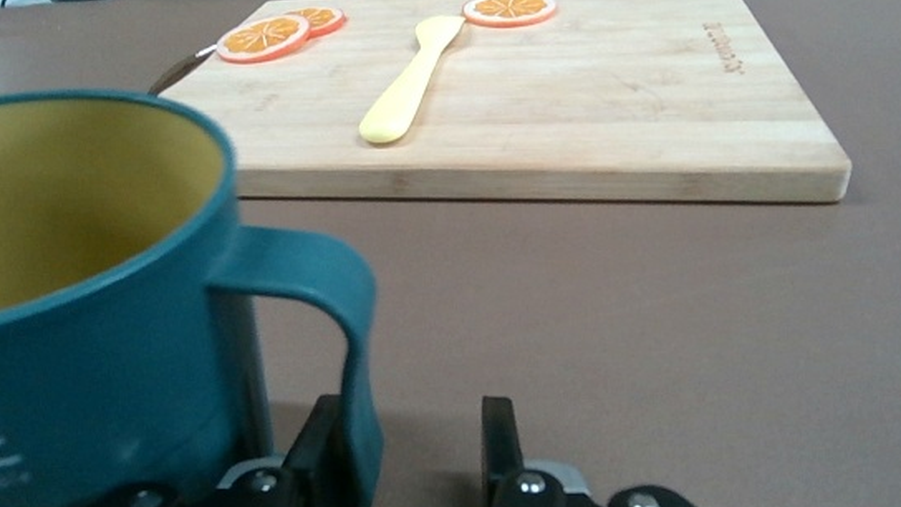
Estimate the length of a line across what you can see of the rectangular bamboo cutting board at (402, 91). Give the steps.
True size ≈ 32.4 cm
Opposite edges: (168, 91), (802, 91)
Size in the image = 802 - 168 = 634 px
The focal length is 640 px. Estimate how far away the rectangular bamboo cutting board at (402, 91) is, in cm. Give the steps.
Depth = focal length * true size / size in the image = 640 * 32.4 / 634 = 32.7 cm
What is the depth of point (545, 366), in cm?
19.3
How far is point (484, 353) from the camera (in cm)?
20.0
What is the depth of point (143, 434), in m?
0.098
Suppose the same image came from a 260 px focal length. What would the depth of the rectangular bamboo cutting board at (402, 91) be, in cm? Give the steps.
Depth = focal length * true size / size in the image = 260 * 32.4 / 634 = 13.3 cm
